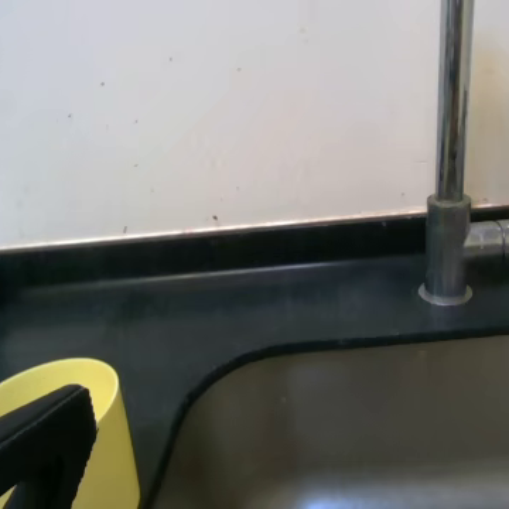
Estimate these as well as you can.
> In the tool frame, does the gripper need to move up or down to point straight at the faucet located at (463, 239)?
Down.
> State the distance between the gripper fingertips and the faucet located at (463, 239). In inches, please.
12.8 in.
